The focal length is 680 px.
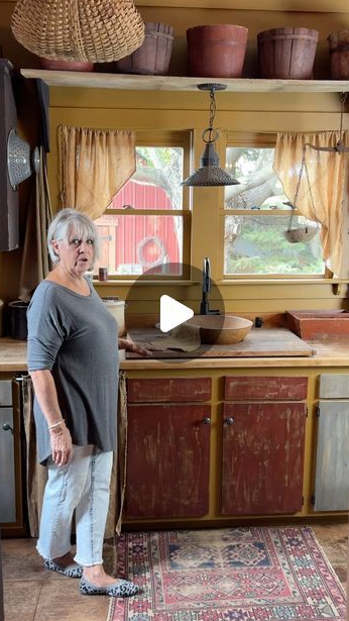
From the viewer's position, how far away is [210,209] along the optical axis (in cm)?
372

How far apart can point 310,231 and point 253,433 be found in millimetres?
1112

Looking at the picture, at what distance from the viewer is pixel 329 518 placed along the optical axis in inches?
137

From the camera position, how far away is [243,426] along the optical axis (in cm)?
328

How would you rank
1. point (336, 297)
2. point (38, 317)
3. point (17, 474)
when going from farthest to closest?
point (336, 297)
point (17, 474)
point (38, 317)

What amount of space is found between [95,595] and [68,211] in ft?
5.22

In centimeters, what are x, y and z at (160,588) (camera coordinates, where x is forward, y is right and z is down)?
(290, -6, 118)

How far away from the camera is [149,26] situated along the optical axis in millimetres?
3251

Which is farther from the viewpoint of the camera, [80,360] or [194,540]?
[194,540]

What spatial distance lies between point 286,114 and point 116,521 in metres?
2.28

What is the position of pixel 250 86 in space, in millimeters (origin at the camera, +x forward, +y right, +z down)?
(3442, 383, -1125)

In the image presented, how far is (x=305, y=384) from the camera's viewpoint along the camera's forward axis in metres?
3.29

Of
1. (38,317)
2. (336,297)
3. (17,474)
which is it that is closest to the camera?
(38,317)

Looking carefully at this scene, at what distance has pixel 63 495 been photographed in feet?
9.18

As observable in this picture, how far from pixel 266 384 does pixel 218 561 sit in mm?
841

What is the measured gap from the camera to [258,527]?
3.42 meters

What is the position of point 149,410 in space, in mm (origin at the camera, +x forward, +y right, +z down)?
(3229, -117, 471)

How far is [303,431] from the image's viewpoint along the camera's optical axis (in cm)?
331

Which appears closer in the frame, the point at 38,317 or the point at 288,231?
the point at 38,317

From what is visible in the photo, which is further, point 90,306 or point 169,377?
point 169,377

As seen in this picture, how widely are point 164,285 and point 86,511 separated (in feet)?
4.45

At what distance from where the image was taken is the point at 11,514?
324cm

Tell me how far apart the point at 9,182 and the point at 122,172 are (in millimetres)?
635
